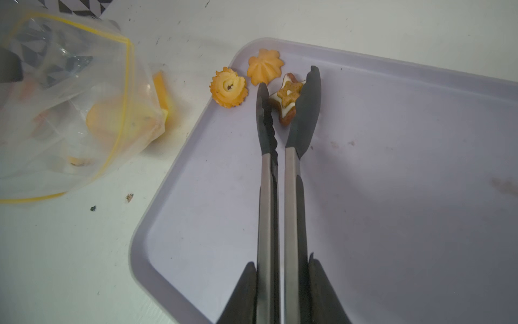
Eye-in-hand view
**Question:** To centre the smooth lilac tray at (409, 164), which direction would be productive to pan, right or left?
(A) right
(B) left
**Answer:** A

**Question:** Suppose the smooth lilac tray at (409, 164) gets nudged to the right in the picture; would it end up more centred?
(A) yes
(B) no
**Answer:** B

